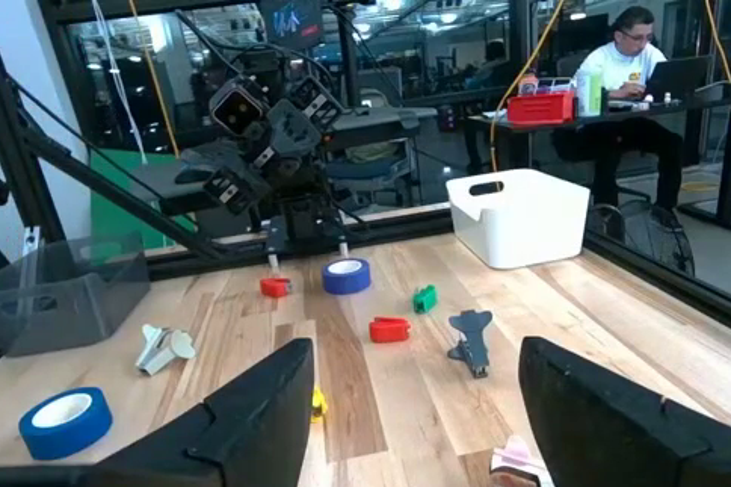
Input: Along the gripper's axis, how far is the blue tape roll near 64,424 ahead of the jaws?
Output: That'd be 0.212 m.
Input: Is the blue tape roll near 64,424 positioned to the left or right of the gripper in this frame?
Output: Going by the photo, left.
Input: Looking at the wrist camera feed, what's the up/down separation between the blue tape roll near 64,424 and the gripper's pointing line?
Output: Nudge it 0.185 m down.
